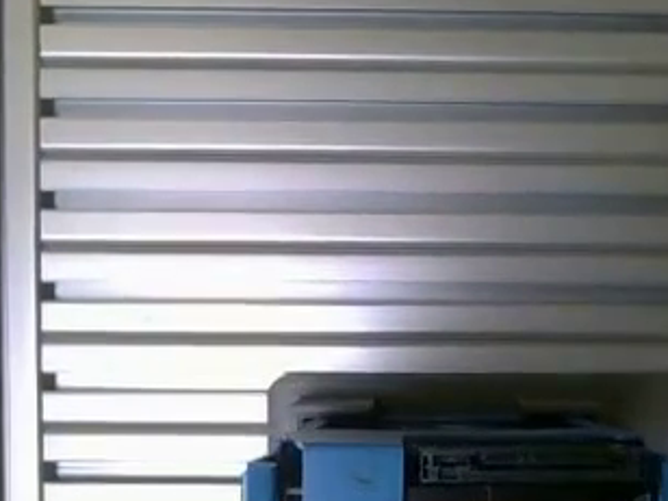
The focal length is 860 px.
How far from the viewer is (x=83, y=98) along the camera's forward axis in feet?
1.30

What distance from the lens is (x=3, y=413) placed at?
38.9 cm

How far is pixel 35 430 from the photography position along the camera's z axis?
38.3 centimetres

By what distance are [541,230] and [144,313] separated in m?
0.18

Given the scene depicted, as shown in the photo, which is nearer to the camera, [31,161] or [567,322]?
[567,322]

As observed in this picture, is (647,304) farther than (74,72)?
No

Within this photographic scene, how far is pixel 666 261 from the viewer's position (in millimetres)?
367

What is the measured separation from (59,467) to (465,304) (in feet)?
0.63

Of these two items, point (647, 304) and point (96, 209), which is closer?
point (647, 304)

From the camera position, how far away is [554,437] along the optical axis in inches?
8.98

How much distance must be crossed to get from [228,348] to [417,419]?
0.09 meters

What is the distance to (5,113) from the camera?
15.63 inches

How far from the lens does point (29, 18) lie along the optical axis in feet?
1.31

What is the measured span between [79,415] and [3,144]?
0.404 ft

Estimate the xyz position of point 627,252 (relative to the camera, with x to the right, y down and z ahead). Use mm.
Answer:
(129, 1, 369)

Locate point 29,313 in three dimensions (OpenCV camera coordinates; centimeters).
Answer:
(-13.2, 2.9, 38.8)

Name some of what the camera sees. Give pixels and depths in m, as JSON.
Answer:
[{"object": "slatted table", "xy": [421, 98], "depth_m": 0.382}]

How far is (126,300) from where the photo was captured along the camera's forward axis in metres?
0.39
